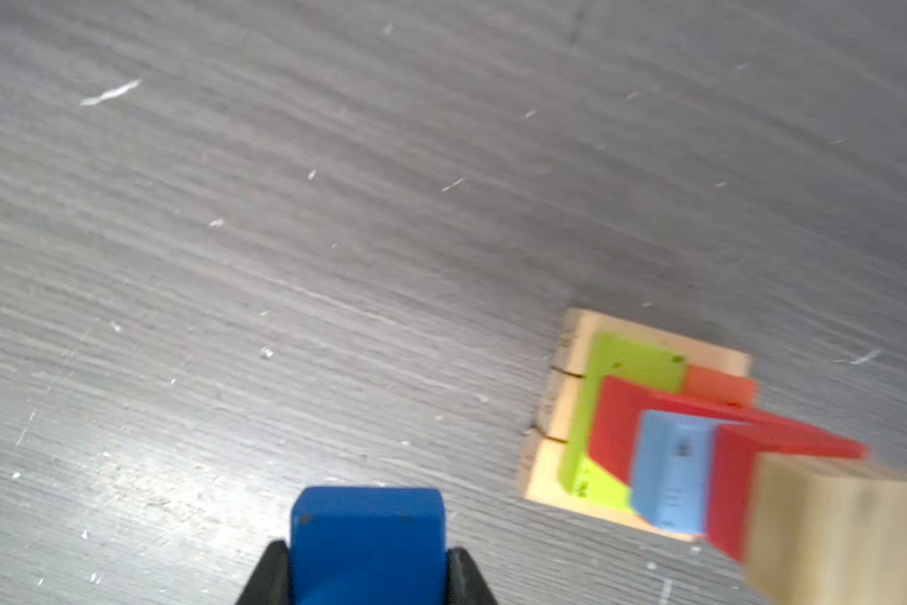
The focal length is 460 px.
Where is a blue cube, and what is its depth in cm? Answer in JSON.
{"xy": [368, 549], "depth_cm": 8.0}
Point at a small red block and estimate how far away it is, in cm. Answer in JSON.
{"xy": [740, 467], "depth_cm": 11.4}
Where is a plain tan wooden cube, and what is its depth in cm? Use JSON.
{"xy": [844, 520], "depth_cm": 9.6}
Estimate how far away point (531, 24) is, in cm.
18.4
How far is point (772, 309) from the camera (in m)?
0.199
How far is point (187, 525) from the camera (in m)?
0.193
